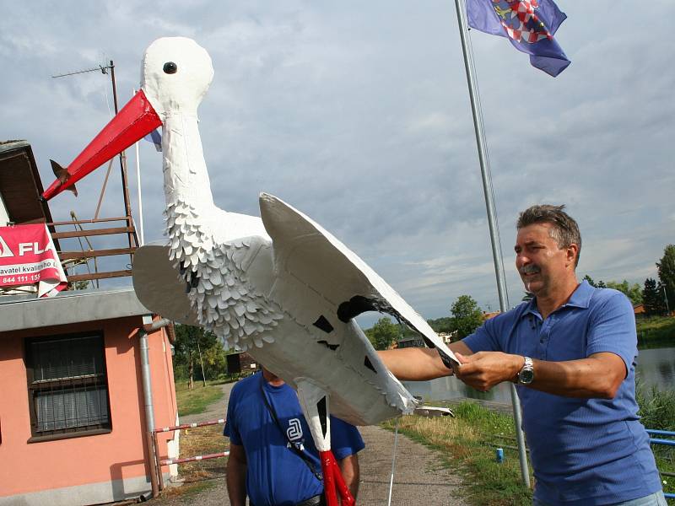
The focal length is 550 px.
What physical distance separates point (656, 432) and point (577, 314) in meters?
2.73

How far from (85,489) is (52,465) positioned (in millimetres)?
471

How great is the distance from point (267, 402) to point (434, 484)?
3781 mm

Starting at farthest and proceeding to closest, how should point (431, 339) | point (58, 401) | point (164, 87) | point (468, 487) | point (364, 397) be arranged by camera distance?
point (58, 401) > point (468, 487) > point (164, 87) > point (364, 397) > point (431, 339)

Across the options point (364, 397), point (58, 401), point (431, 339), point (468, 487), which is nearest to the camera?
point (431, 339)

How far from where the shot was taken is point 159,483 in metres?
6.52

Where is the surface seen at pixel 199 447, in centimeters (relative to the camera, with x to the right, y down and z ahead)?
(-244, 344, 967)

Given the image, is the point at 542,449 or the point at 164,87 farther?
the point at 164,87

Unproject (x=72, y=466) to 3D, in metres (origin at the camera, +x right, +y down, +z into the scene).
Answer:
(-3.10, 2.50, 6.38)

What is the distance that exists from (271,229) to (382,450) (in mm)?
6802

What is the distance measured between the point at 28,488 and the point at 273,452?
5.35 meters

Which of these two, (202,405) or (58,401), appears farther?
(202,405)

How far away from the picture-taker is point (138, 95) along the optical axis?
259cm

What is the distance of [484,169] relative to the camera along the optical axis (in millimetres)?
5203

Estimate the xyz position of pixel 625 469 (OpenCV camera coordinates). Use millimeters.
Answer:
(908, 682, 1725)

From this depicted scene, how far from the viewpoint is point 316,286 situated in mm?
2068

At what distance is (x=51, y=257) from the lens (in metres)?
7.04

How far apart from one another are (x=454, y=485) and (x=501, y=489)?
23.3 inches

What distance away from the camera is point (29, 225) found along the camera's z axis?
23.6ft

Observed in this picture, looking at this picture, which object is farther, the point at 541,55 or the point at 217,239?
the point at 541,55

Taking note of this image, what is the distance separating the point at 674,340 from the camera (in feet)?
116

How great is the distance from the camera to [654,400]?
7379 mm

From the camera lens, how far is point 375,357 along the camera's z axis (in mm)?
2166
